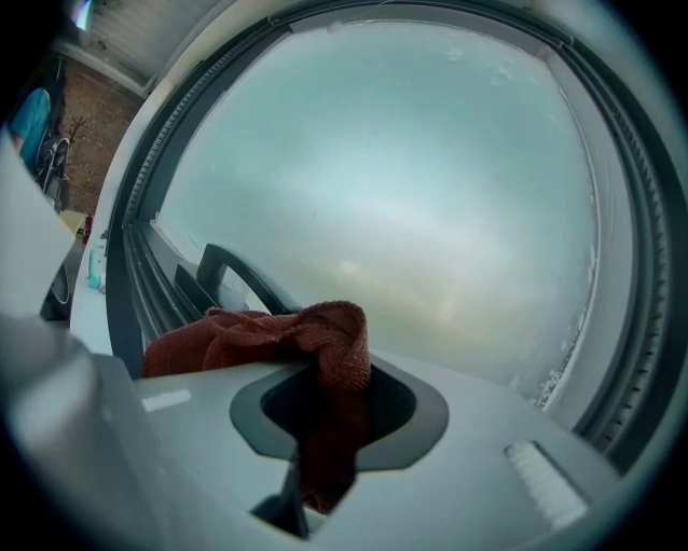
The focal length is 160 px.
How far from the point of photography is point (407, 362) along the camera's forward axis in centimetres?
11.8

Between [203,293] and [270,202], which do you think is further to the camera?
[270,202]

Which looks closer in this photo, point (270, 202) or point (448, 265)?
point (448, 265)

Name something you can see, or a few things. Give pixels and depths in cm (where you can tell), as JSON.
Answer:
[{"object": "dark curved handle", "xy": [249, 275], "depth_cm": 10.0}, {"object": "frosted glass", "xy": [409, 182]}, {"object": "rust-red woven cloth", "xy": [321, 334]}]

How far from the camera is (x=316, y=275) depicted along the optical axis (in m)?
0.135

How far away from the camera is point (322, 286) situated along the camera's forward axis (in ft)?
0.438

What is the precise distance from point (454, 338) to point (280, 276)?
0.511 feet

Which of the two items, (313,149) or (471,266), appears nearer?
(471,266)

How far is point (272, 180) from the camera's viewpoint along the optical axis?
14.9 cm

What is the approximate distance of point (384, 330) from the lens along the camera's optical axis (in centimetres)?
12.1

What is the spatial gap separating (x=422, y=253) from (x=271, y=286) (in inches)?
4.23

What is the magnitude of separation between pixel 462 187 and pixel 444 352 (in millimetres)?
134

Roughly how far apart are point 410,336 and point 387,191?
0.118 m

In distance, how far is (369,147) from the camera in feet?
0.407

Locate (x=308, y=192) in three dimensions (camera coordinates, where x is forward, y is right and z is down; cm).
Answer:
(13.8, -3.3, -7.7)

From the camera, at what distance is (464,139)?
0.101m

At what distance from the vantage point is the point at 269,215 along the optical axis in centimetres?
14.9

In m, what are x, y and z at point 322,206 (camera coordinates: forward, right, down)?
(0.134, -0.018, -0.060)
